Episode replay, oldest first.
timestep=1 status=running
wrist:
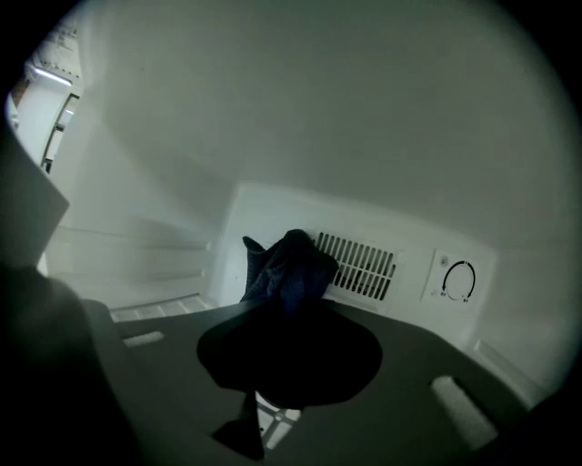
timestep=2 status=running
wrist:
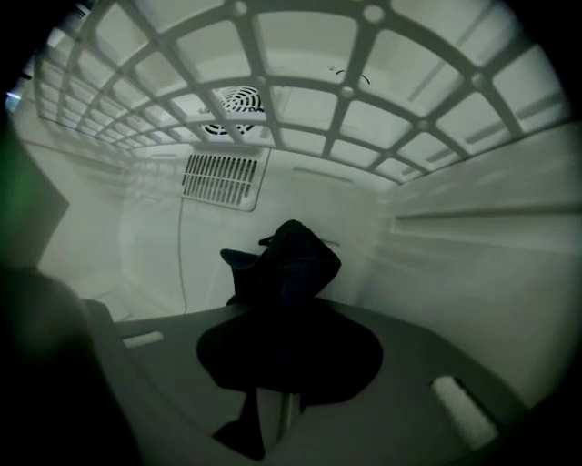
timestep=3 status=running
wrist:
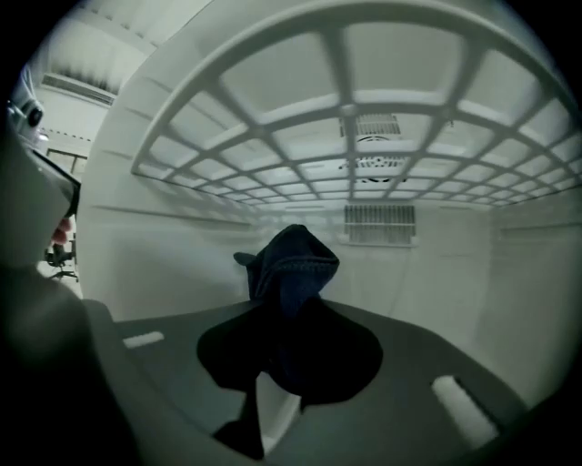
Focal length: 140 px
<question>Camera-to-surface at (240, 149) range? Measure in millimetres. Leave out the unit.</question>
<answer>170</answer>
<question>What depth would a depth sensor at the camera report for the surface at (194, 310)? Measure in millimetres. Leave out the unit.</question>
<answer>109</answer>
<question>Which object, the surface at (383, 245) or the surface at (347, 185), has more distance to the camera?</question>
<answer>surface at (383, 245)</answer>
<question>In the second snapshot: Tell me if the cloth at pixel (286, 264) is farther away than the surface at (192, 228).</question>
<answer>no</answer>
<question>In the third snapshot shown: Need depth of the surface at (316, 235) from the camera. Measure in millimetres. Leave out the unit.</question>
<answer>183</answer>
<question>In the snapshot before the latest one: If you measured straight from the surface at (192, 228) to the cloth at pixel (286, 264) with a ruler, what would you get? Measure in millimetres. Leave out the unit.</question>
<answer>113</answer>
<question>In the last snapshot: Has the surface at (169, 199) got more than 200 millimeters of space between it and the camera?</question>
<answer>no</answer>
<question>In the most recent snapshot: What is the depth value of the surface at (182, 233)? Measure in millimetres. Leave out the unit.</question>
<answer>106</answer>
